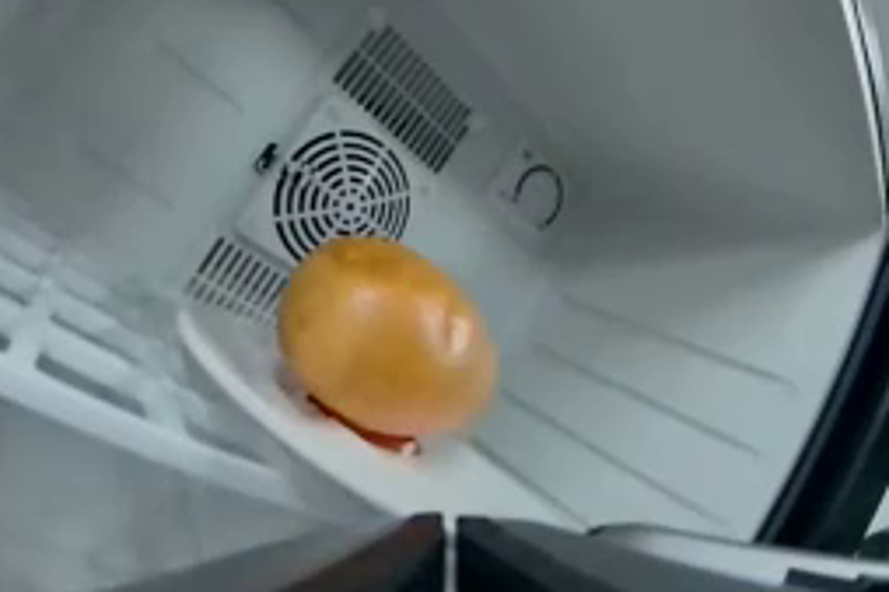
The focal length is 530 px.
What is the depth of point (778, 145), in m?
0.249
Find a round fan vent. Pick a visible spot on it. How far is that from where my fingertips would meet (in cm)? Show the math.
Where the fingertips would meet: pixel (493, 500), depth ≈ 11.0 cm
Round fan vent: pixel (337, 180), depth ≈ 28.3 cm
Ahead = object depth - fingertip depth = 28.3 - 11.0 = 17.3 cm
Right of the fingertips ≈ -7.3 cm
Down from the fingertips ≈ -9.6 cm
Total distance = √(ahead² + right² + down²) = √(17.3² + (-7.3)² + (-9.6)²) = 21.1 cm
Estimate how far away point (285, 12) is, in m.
0.253
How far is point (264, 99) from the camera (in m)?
0.257
